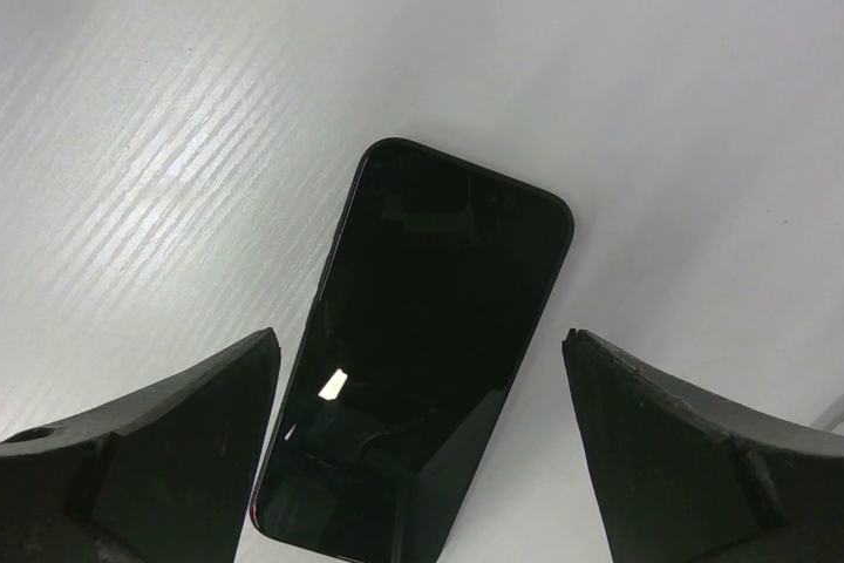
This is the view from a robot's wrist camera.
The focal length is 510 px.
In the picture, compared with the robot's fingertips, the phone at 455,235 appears higher.
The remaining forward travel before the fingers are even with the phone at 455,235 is 3.3cm.
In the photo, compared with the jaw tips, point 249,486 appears lower.
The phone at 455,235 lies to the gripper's right.
